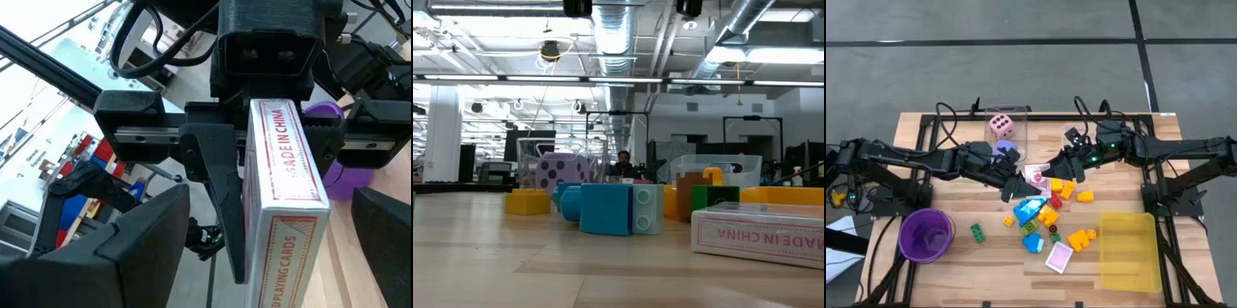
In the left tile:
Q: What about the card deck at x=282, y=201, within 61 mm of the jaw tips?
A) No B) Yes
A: B)
